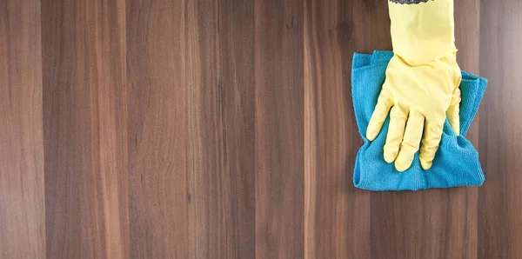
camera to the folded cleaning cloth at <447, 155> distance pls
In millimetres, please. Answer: 858 mm.
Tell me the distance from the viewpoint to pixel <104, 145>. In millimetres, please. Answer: 871 mm.
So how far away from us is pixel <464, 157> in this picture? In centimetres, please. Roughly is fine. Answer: 86 cm.
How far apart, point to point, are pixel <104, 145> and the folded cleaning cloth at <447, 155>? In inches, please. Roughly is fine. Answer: 18 in.
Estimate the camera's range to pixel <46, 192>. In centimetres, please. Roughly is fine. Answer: 87 cm.
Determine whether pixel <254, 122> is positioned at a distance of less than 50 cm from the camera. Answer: No.
